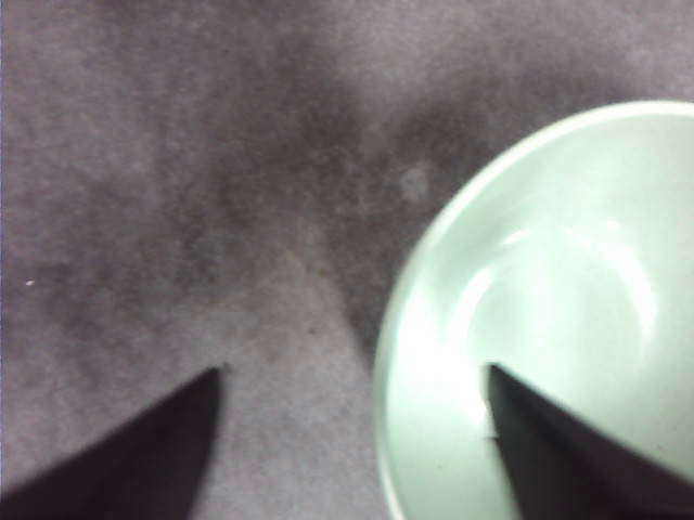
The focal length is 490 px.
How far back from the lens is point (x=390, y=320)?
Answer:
0.11 m
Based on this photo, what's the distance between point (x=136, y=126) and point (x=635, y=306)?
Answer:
0.17 m
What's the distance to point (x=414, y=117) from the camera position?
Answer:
0.16 m
